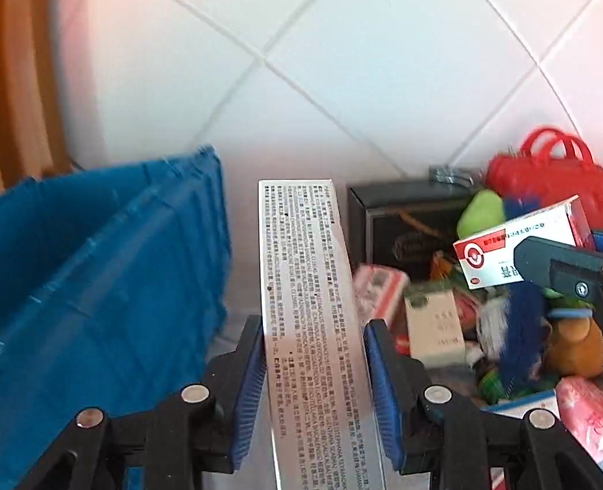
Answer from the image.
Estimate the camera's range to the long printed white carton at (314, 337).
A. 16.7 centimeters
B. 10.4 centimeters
B
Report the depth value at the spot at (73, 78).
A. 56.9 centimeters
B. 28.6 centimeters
A
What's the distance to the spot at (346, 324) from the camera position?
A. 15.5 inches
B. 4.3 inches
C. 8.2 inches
B
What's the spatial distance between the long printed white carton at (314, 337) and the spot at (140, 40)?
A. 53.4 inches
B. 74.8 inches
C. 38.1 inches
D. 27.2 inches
D
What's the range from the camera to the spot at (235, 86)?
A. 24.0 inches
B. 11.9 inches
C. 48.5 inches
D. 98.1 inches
A
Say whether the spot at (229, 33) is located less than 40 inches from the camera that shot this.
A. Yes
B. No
A
